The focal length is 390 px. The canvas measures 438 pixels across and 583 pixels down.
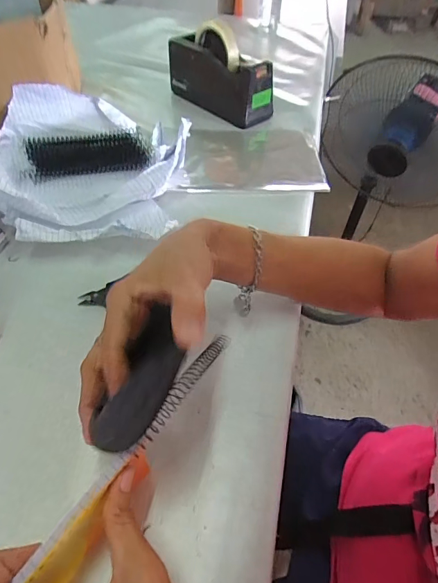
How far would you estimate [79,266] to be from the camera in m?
0.437

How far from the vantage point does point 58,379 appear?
0.352 metres

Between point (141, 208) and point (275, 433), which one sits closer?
point (275, 433)

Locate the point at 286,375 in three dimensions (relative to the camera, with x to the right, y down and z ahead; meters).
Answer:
(0.064, 0.080, 0.365)

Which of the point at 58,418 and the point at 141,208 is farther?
the point at 141,208

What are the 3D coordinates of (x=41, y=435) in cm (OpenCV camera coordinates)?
(-14.7, 11.9, 32.0)

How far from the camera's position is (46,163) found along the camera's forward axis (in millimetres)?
552

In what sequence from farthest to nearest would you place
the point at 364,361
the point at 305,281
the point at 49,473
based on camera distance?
the point at 364,361, the point at 305,281, the point at 49,473

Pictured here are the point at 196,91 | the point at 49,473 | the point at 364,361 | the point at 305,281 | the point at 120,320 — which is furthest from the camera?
the point at 364,361

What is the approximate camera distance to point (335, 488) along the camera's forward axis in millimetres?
433

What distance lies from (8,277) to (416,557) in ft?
1.530

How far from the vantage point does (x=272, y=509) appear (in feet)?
0.940

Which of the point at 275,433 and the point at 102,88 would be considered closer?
the point at 275,433

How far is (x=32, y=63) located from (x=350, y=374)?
113.5 cm

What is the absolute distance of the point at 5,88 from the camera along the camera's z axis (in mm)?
533

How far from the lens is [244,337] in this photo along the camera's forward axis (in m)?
0.375

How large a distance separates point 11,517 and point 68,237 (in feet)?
0.862

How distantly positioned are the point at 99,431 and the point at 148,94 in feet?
2.269

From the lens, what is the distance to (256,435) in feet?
1.059

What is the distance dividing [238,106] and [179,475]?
56.9cm

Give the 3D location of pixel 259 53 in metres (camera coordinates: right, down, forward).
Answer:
(0.091, -0.534, 0.866)

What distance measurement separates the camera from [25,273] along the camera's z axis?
43.0 cm

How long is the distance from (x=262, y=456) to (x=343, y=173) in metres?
0.982
